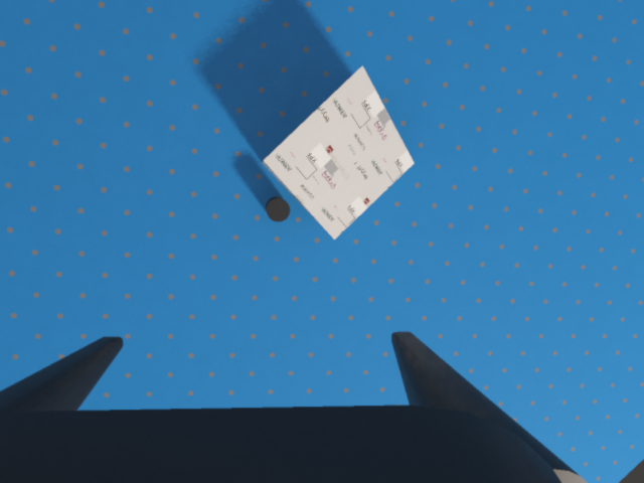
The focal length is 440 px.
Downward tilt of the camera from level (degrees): 78
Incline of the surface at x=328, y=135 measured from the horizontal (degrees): 33
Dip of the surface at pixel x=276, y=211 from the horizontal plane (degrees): 0
